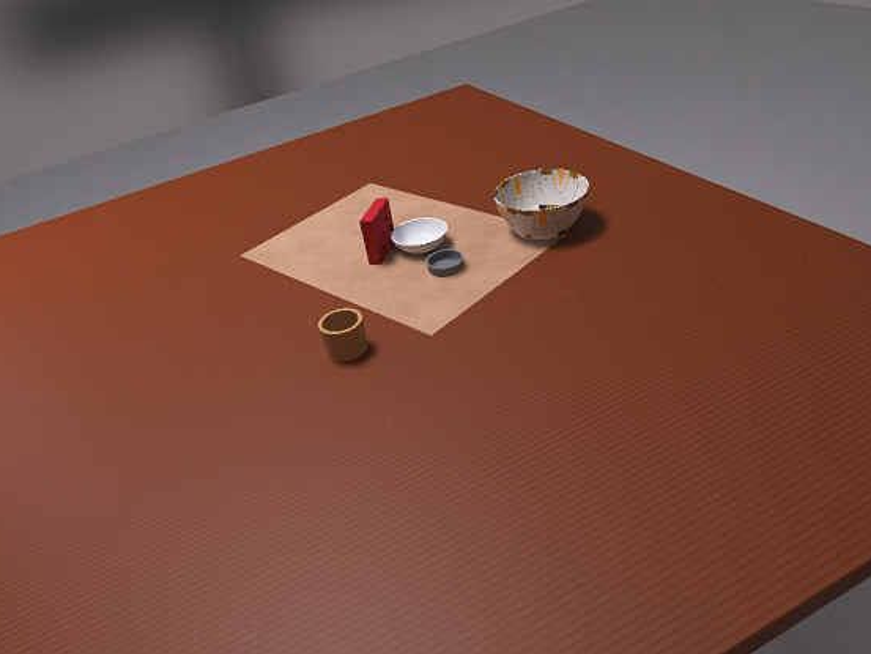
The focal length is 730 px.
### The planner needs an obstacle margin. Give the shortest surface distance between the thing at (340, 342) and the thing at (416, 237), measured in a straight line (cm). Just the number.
21.2

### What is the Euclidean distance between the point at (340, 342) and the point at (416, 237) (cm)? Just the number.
34.1

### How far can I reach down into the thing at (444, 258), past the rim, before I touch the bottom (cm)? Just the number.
1.5

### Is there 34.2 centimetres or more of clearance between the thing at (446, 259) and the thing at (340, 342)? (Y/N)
N

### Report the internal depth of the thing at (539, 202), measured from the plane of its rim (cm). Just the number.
6.4

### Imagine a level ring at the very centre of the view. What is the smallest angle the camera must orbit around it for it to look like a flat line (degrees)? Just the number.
34

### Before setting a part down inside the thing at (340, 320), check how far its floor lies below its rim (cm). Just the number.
4.4

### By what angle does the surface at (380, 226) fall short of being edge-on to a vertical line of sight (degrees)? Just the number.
0

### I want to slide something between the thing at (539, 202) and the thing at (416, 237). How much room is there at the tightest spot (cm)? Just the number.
8.7

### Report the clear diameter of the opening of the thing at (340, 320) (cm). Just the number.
5.2

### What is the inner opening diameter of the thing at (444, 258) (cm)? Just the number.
5.4

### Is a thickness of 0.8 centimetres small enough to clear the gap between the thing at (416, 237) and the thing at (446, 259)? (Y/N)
Y

